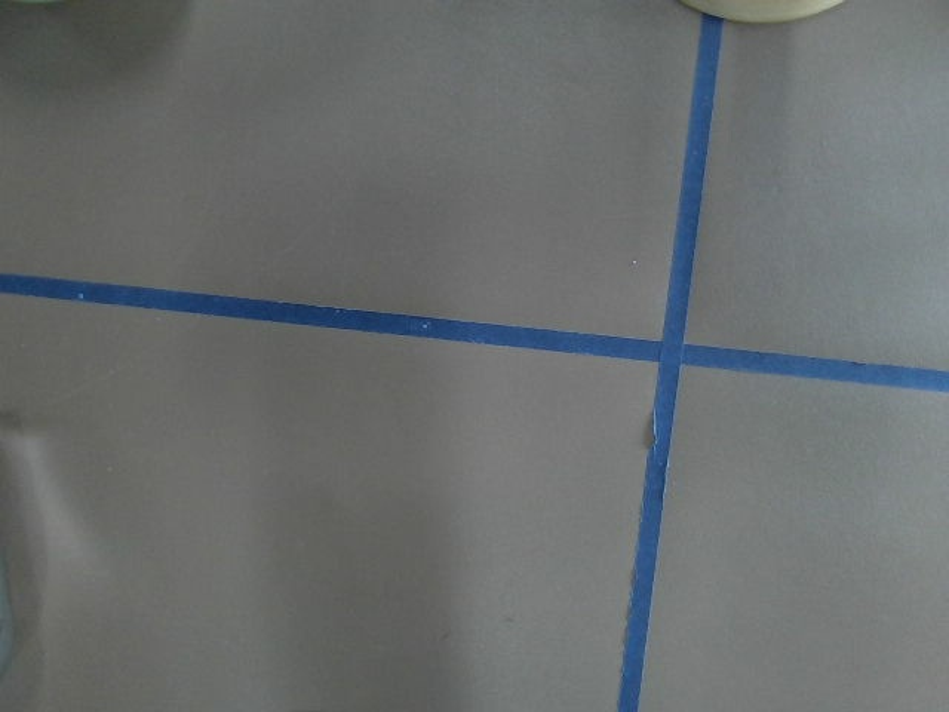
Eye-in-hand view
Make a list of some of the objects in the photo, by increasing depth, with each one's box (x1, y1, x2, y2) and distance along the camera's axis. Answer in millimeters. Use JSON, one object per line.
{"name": "light grey object", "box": [688, 0, 949, 368], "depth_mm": 323}
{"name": "light grey object", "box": [0, 0, 698, 338], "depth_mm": 326}
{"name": "light grey object", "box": [642, 369, 949, 712], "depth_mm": 331}
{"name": "light grey object", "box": [0, 297, 655, 712], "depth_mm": 339}

